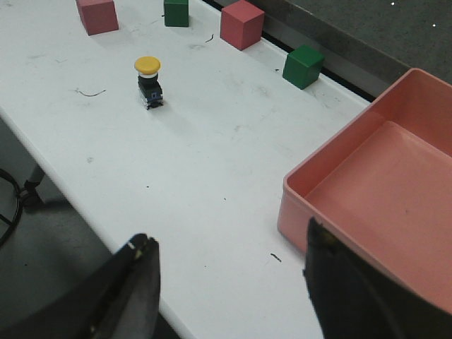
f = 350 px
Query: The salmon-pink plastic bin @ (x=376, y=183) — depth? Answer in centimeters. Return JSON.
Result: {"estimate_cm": 50.2}
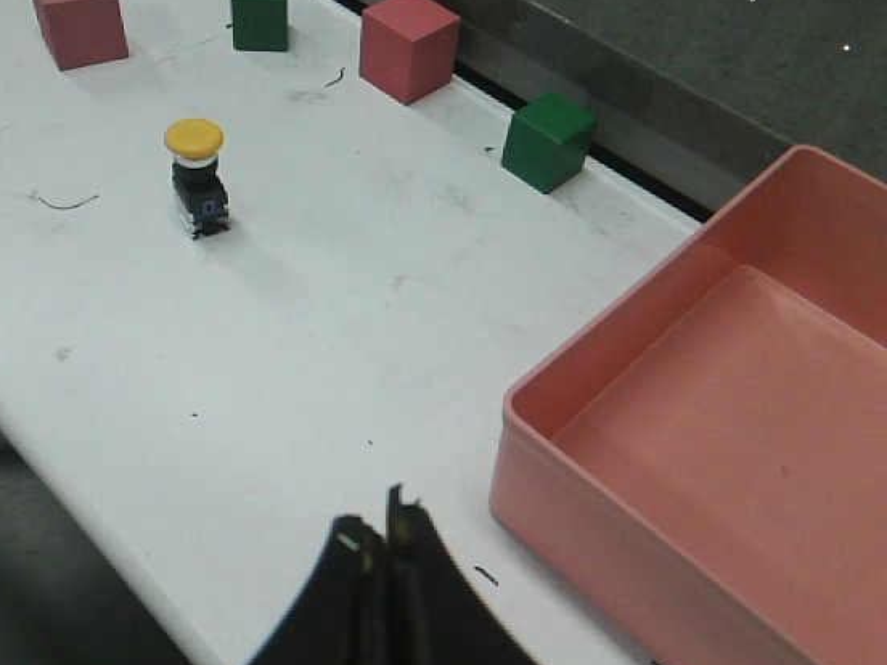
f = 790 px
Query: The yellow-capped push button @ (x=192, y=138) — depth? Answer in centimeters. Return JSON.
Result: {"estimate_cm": 51.6}
